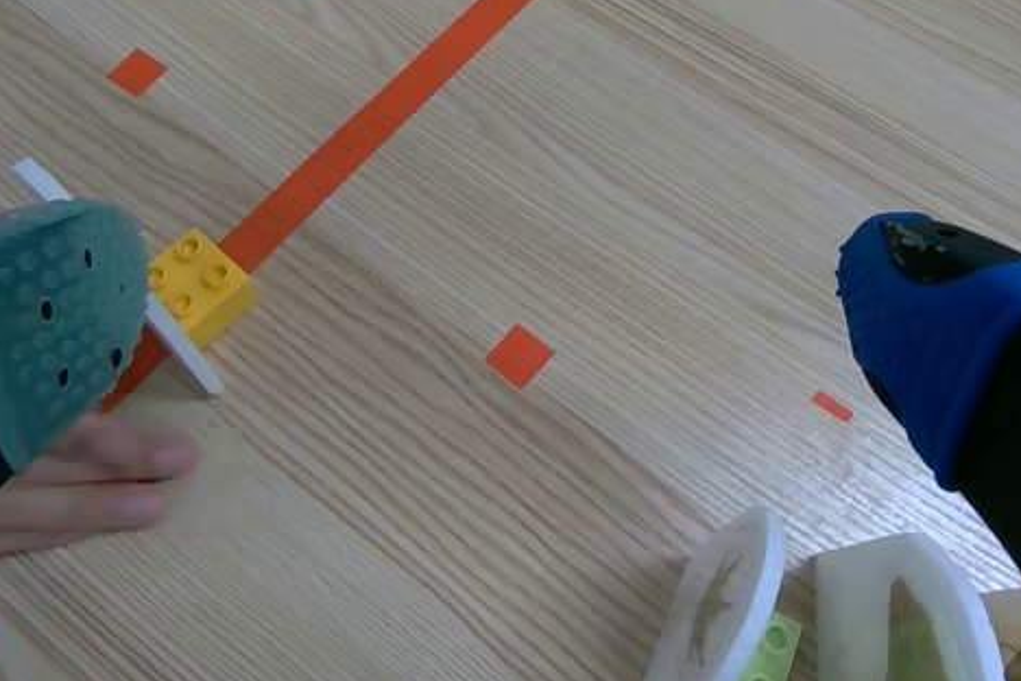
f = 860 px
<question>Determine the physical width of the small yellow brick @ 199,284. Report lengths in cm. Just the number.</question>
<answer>4</answer>
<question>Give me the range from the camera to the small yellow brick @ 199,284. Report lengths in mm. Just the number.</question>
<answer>318</answer>
